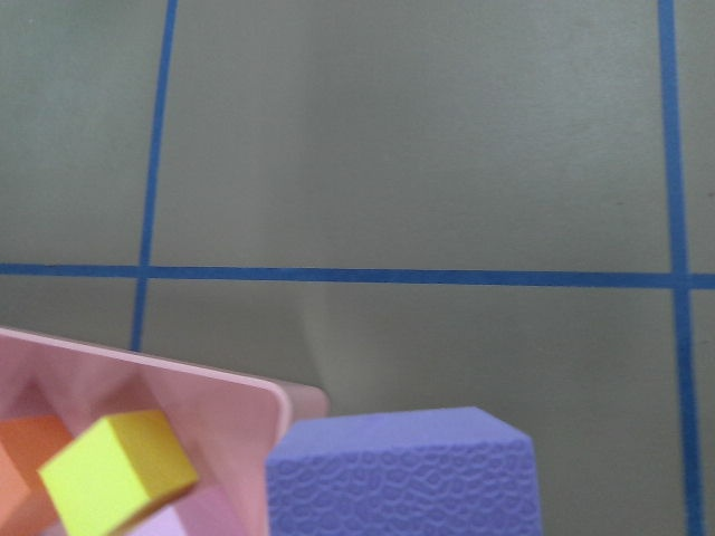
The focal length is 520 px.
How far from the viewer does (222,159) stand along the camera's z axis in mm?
420

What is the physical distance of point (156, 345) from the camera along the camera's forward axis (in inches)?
15.95

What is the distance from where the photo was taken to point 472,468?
12.3 cm

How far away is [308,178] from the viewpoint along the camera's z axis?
0.40 m

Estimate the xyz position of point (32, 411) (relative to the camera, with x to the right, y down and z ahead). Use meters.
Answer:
(-0.264, 0.119, 0.418)

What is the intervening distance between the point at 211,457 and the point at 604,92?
37.9cm

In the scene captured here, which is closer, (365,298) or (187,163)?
(365,298)

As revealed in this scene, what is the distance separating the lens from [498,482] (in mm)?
122

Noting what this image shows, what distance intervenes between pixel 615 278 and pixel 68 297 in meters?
0.42

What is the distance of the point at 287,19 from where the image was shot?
0.43 m

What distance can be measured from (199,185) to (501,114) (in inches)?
9.51

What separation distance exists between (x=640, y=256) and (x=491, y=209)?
0.10 metres

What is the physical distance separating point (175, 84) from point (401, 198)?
0.23 m

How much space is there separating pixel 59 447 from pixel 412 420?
1.154 feet

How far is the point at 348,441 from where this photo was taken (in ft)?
0.43

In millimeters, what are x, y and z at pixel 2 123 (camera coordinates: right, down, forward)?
(-337, -136, 487)

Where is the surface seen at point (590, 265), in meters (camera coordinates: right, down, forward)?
(0.153, -0.001, 0.338)

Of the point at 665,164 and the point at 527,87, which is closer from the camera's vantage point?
the point at 665,164

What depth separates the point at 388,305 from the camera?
1.203 ft

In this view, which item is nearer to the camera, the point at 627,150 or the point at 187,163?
the point at 627,150

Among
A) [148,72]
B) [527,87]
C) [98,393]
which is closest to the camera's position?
[527,87]

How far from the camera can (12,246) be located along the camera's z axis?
45.8 cm

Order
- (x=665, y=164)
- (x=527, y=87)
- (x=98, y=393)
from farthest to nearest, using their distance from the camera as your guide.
(x=98, y=393), (x=527, y=87), (x=665, y=164)
